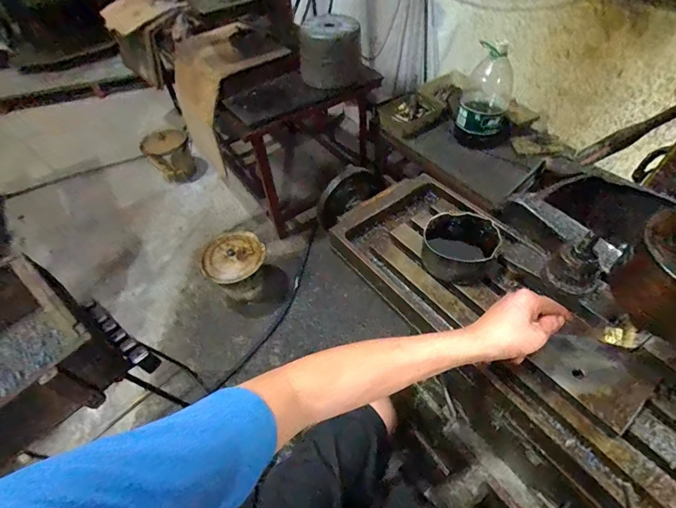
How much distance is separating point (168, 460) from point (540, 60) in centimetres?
186.2

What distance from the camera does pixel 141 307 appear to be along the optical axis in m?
1.62

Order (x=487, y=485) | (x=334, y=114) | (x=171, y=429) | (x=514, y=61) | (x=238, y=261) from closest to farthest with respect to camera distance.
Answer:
(x=171, y=429) → (x=487, y=485) → (x=238, y=261) → (x=514, y=61) → (x=334, y=114)

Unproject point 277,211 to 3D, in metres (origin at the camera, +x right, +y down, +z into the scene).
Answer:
(-0.304, -0.217, 1.807)

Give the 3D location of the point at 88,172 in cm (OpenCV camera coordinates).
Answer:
(-151.0, -49.2, 216.0)

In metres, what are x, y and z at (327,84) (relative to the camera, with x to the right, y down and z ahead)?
(-0.040, -0.667, 1.410)

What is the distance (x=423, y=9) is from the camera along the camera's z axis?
1.87 m

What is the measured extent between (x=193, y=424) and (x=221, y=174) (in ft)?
7.14

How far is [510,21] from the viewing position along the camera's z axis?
152.3cm

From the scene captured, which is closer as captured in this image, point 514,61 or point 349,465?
point 349,465

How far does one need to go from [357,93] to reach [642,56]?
1019 millimetres

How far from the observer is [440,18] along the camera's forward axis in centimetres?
182.5

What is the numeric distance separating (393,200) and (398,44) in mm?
1666

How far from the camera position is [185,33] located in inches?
66.74

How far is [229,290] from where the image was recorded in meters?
1.56

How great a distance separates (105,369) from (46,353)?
11.1cm

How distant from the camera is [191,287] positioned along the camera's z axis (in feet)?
5.54

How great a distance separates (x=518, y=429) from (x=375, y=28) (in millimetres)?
1992

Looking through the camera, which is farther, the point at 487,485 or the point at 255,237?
the point at 255,237

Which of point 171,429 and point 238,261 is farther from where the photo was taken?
point 238,261

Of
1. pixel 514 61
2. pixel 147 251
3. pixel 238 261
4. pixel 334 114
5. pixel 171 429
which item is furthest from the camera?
pixel 334 114

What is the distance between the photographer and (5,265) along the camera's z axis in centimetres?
65.5

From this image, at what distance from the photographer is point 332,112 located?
2.47 metres
